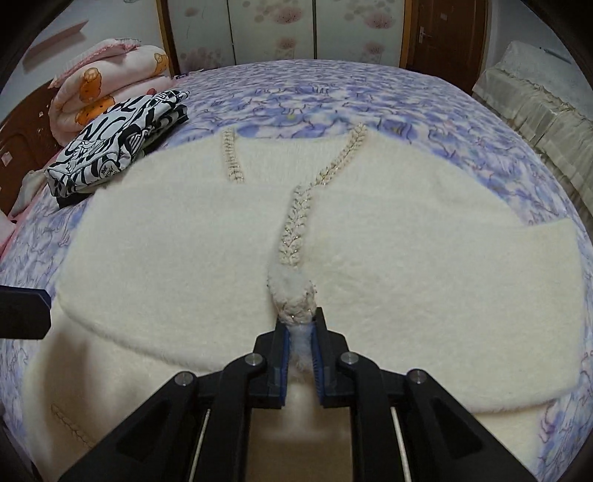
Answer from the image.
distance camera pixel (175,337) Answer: Approx. 5.4 in
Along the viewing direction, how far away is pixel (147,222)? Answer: Approx. 7.9 in
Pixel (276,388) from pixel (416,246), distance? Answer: Approx. 6.2 in
